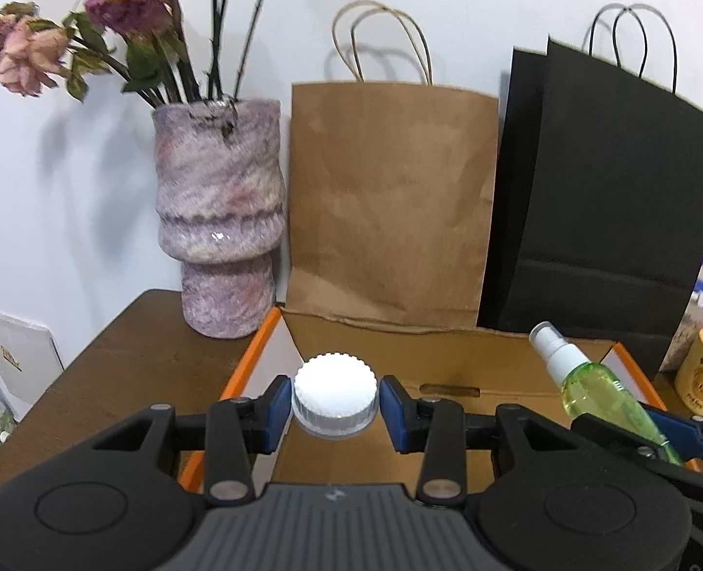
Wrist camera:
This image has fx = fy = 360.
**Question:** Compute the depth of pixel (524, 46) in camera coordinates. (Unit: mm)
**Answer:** about 305 mm

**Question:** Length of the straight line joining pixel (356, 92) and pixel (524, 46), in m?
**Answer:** about 0.203 m

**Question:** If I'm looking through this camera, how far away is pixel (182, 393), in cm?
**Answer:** about 29.6 cm

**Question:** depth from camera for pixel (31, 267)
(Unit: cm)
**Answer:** about 50.6 cm

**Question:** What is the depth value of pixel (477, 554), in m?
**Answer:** about 0.041 m

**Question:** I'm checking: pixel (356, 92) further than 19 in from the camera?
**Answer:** no

